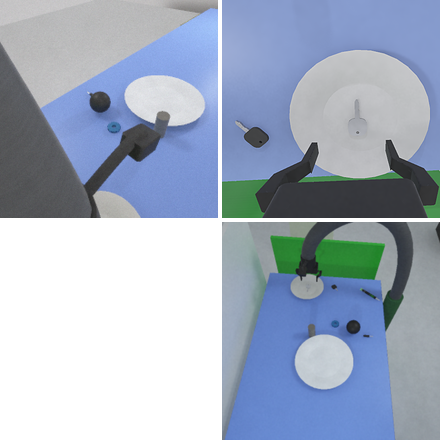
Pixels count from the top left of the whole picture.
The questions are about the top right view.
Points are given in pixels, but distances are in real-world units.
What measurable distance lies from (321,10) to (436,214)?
0.44 meters

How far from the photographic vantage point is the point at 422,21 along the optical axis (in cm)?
16.6

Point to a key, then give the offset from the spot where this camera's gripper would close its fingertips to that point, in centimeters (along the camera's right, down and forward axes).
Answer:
(357, 123), offset (1.2, -2.2, 3.6)

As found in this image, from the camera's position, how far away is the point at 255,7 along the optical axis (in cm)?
19.2

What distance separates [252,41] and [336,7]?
0.10m

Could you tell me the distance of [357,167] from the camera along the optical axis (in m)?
0.23

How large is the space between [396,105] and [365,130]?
0.05 meters

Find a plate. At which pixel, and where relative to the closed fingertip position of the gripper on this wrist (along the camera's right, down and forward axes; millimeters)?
(379,105), offset (40, -47, 25)

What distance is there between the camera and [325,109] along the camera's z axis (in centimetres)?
21.7

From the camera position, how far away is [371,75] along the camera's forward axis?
7.37 inches

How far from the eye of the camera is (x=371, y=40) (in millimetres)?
182

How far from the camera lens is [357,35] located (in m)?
0.18

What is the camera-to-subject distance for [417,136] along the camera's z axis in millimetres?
200

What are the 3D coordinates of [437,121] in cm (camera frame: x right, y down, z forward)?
(14.8, 1.8, 20.3)

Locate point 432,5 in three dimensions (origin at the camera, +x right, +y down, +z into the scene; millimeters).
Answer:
(110, -113, 159)

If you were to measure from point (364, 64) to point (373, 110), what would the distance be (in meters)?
0.06
